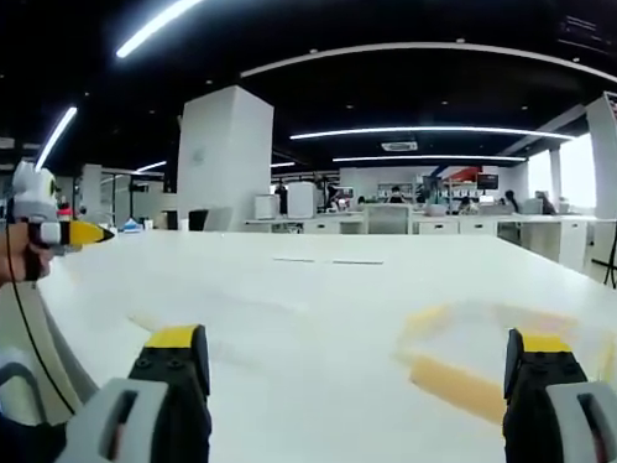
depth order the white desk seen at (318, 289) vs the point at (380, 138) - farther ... The point at (380, 138)
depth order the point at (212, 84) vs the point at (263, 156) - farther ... The point at (263, 156)
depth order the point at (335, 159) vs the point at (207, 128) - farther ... The point at (335, 159)
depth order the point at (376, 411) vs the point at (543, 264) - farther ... The point at (543, 264)
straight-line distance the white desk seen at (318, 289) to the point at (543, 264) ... 0.52 m
